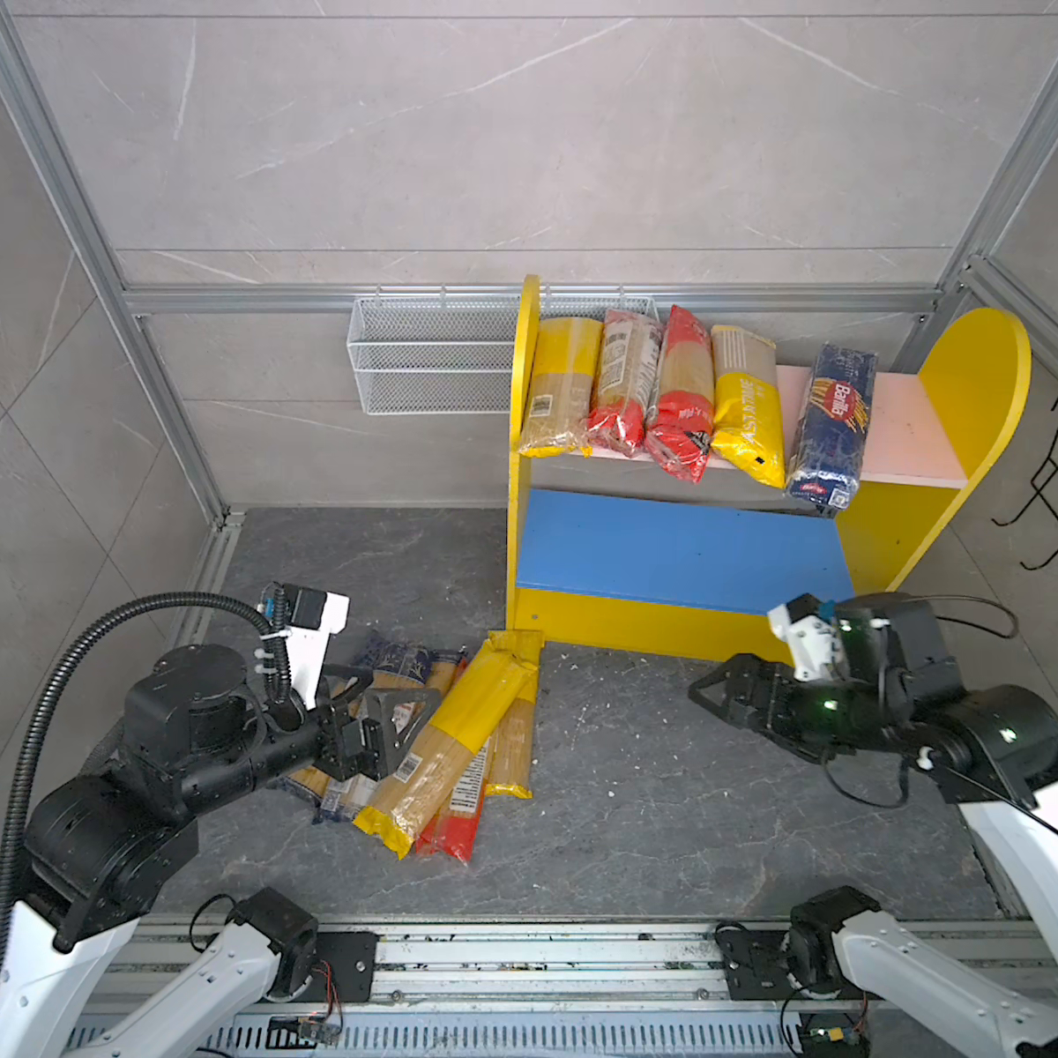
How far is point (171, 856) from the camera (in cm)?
39.5
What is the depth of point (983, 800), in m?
0.424
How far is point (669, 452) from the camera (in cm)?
68.5
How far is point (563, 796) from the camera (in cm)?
88.3
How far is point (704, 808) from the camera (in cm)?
87.0
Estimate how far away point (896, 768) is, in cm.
91.1
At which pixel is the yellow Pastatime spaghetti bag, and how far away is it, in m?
(754, 441), 0.681 m
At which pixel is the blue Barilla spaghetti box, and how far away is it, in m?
(829, 460), 0.654 m
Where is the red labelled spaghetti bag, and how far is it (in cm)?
(624, 433), 68.6 cm
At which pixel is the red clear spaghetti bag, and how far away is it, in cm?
(450, 833), 80.8 cm
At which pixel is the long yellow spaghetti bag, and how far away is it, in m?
(397, 809), 0.805 m
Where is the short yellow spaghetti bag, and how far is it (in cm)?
(511, 751), 89.3 cm
